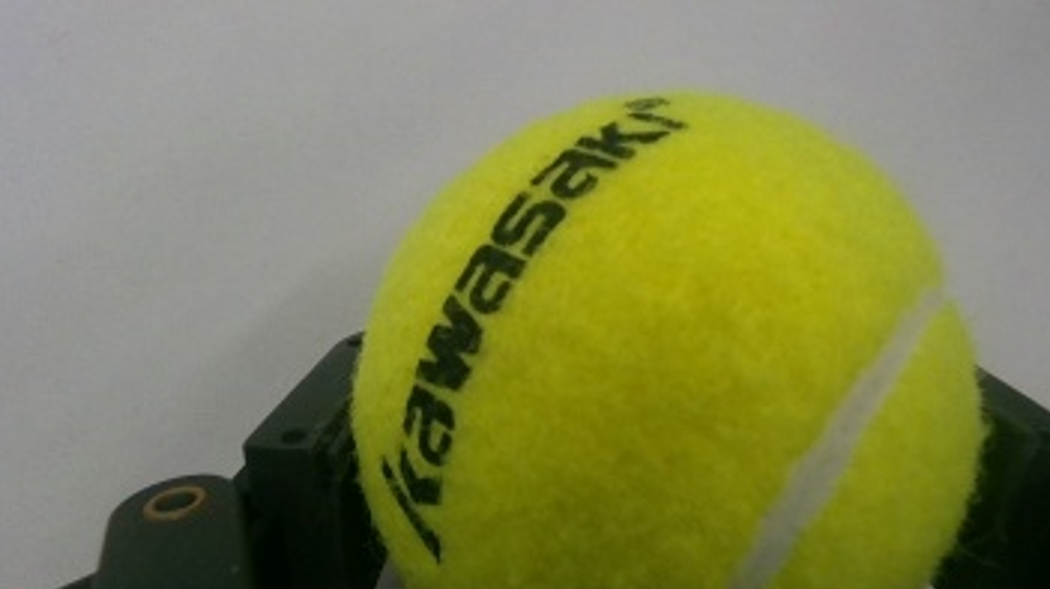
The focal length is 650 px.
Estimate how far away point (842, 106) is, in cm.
14.4
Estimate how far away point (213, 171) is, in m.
0.12
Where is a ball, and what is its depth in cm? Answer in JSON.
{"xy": [662, 390], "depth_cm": 3.9}
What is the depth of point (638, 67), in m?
0.14
